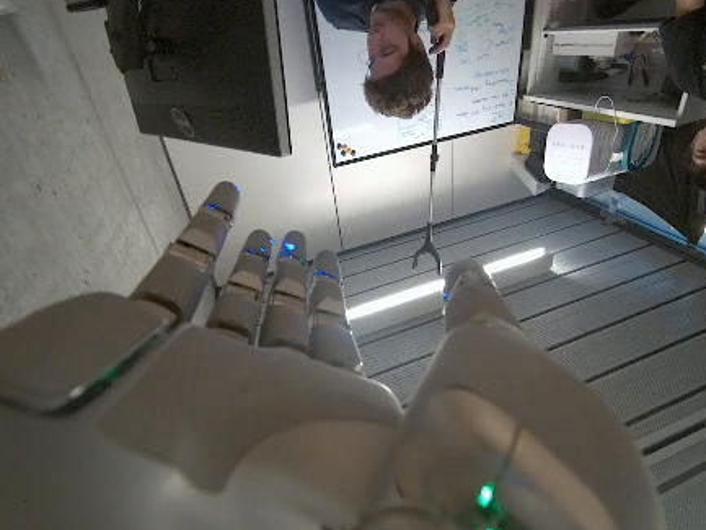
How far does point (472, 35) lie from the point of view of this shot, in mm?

Close to 1863 mm.

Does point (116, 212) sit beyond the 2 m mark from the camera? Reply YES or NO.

NO

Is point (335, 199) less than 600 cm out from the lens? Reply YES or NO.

YES

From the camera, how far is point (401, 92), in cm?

I'd say 111 cm.

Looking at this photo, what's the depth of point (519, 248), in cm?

Around 224 cm.

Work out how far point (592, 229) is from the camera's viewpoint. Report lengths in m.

Approximately 2.28 m.

